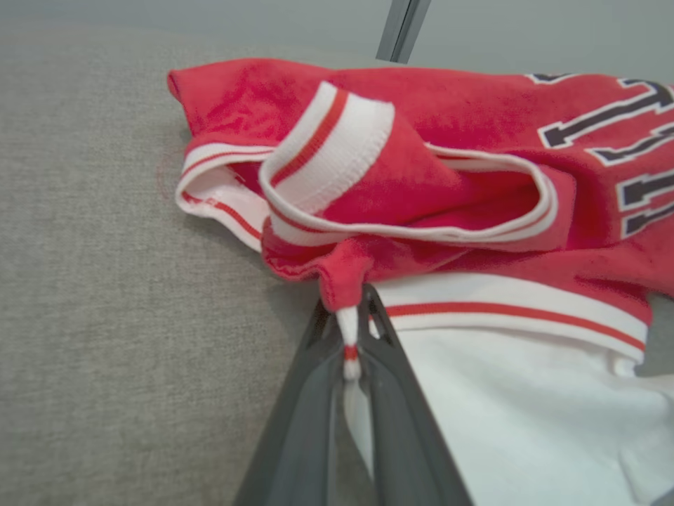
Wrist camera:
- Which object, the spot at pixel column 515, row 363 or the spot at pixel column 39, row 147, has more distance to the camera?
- The more distant is the spot at pixel column 39, row 147.
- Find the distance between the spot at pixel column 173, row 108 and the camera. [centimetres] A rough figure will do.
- Around 19 cm.
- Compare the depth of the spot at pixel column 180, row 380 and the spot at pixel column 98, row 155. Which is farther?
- The spot at pixel column 98, row 155 is more distant.
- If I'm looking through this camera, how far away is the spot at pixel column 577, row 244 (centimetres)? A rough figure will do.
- It's about 13 cm away.
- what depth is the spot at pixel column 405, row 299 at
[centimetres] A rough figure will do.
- 12 cm, roughly.
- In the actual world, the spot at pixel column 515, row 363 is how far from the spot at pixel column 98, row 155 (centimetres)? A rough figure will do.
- My estimate is 19 cm.
